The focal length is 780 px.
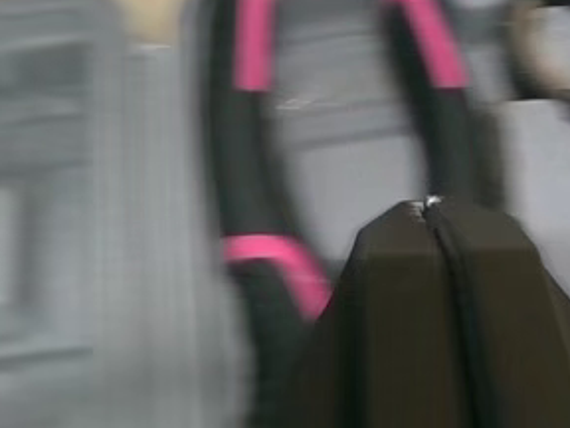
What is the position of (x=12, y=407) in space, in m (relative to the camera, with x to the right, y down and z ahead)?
(-0.046, 0.032, 0.140)

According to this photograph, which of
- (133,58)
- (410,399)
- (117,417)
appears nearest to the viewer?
(410,399)

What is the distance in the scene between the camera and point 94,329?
14.3cm

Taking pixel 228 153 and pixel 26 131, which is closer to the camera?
pixel 228 153

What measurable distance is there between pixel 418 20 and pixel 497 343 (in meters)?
0.107

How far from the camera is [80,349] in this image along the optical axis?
5.64 inches

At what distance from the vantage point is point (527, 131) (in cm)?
15.3

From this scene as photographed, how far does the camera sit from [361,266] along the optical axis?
7.3 centimetres

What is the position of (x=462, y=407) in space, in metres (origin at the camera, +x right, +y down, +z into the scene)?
(0.014, 0.015, 0.061)

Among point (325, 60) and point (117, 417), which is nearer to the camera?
point (117, 417)

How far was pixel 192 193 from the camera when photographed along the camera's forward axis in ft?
0.503

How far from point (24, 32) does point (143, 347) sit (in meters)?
0.076

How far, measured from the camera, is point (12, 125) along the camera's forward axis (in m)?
0.168

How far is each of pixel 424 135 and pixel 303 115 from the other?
0.026m

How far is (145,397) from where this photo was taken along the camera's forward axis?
0.442 feet

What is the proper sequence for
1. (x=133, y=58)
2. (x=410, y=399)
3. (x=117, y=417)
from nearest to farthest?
(x=410, y=399) < (x=117, y=417) < (x=133, y=58)

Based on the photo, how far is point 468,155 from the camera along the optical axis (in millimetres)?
145

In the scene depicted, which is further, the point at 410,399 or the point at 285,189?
the point at 285,189

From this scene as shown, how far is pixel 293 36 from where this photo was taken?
17.1cm

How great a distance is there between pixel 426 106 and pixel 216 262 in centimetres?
5.0

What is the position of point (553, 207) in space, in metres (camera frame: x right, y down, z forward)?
(0.051, -0.001, 0.146)

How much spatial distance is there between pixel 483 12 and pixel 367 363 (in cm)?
12.4
